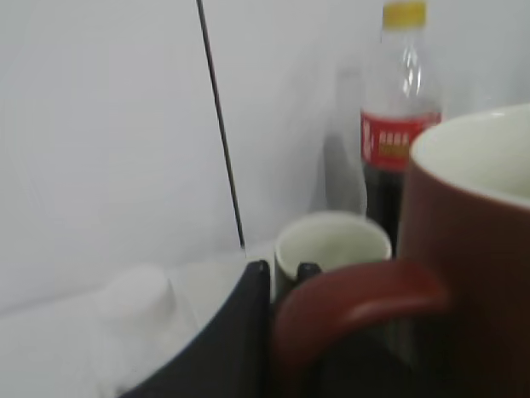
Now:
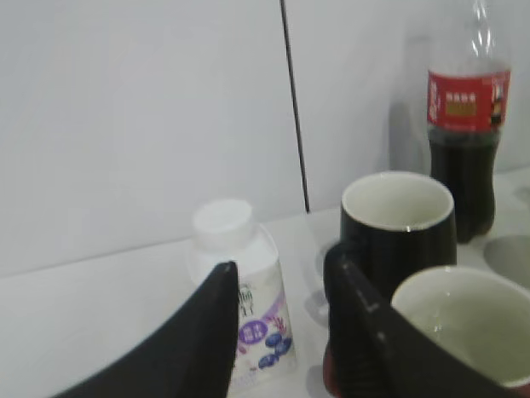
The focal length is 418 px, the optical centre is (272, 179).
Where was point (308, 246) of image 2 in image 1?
hidden
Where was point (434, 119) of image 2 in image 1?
[367, 158]
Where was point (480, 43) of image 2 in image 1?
[410, 84]
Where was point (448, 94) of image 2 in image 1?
[381, 134]
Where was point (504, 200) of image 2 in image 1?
hidden
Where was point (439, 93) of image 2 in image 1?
[372, 133]
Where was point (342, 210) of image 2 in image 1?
[276, 262]
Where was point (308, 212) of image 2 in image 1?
[243, 249]
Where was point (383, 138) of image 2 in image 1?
[319, 170]
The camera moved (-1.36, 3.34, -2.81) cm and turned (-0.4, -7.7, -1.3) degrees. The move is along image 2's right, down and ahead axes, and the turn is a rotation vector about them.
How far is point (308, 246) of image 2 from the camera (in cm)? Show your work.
Match in image 1: hidden, so can't triangulate
Depth ≈ 41.8 cm
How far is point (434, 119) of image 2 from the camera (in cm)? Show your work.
Match in image 1: (367, 158)
Lens distortion: small
Corrected for the turn = (367, 158) rotated by (0.4, 7.7, 1.3) degrees = (429, 157)
Disparity in y = 157 - 119 = 38 px
Pixels from centre = 157 - 179 = -22 px
Depth = (focal length * move down - pixels from centre * move ahead) / disparity = (418 * 3.34 - (-22) * (-2.81)) / 38 = (1396.12 - 61.82) / 38 = 1334.3 / 38 = 35.1 cm
